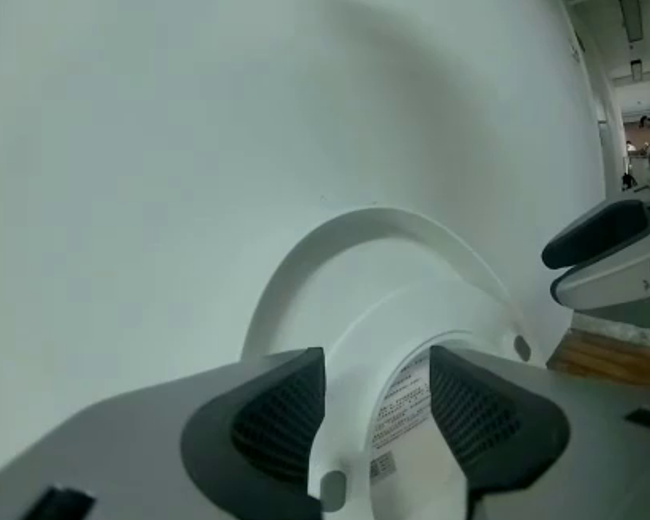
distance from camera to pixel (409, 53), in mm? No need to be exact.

295 millimetres

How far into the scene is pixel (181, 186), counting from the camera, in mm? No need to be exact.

236 millimetres

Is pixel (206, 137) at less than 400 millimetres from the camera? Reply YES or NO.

YES

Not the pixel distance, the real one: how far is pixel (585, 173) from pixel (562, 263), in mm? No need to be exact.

1280 millimetres

